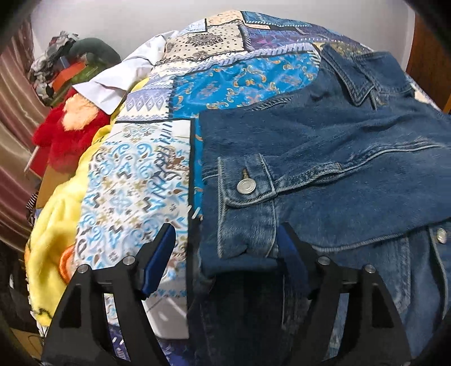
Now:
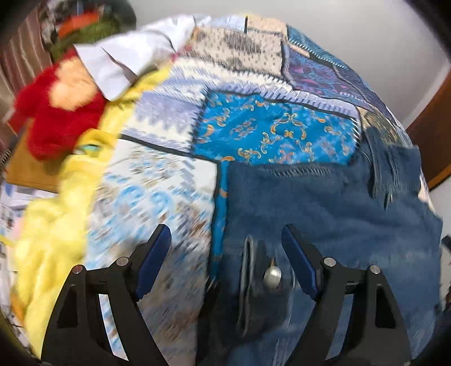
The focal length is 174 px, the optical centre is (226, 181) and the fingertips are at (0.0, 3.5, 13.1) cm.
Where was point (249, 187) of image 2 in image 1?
[216, 123]
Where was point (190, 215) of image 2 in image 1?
[167, 152]
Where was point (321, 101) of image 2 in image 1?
[274, 49]
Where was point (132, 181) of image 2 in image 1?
[123, 142]
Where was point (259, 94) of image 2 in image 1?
[217, 64]
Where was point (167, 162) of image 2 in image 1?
[149, 127]
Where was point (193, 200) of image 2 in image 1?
[169, 143]
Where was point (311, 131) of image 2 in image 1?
[269, 73]
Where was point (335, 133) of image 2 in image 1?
[294, 67]
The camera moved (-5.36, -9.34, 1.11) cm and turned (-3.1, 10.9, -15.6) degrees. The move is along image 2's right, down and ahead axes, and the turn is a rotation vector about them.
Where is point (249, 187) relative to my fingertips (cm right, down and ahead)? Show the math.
In image 1: (216, 123)
Lens distortion: small
Without the rotation = (216, 123) rotated by (3.1, -10.9, 15.6) degrees = (200, 106)
Parallax in y = 106 − 187 = -81 px
Pixels from centre = 106 − 181 = -75 px
Depth = (focal length × move down − pixels from centre × move ahead) / parallax = (174 × (-9.34) − (-75) × 1.11) / (-81) = (-1625.16 − (-83.25)) / (-81) = -1541.91 / (-81) = 19.0 cm
Right of the camera = (x − centre x) × depth / focal length = (249 − 226) × 19.0 / 174 = 2.5 cm
Down from the camera = (y − centre y) × depth / focal length = (187 − 181) × 19.0 / 174 = 0.7 cm
From the fingertips = (right, down, depth) − fingertips = (2.5, 0.7, 19.0) − (0.0, 3.5, 13.1) = (2.5, -2.8, 5.9) cm
Would the fingertips close on that exact spot? no
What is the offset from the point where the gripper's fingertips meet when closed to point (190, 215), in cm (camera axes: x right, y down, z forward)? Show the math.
In image 1: (167, 152)
Lens distortion: small
Without the rotation = (167, 152) rotated by (3.1, -10.9, 15.6) degrees = (139, 118)
Parallax in y = 118 − 215 = -97 px
Pixels from centre = 118 − 181 = -63 px
Depth = (focal length × move down − pixels from centre × move ahead) / parallax = (174 × (-9.34) − (-63) × 1.11) / (-97) = (-1625.16 − (-69.93)) / (-97) = -1555.23 / (-97) = 16.0 cm
Right of the camera = (x − centre x) × depth / focal length = (190 − 226) × 16.0 / 174 = -3.3 cm
Down from the camera = (y − centre y) × depth / focal length = (215 − 181) × 16.0 / 174 = 3.1 cm
From the fingertips = (right, down, depth) − fingertips = (-3.3, 3.1, 16.0) − (0.0, 3.5, 13.1) = (-3.3, -0.4, 2.9) cm
Would the fingertips close on that exact spot? no
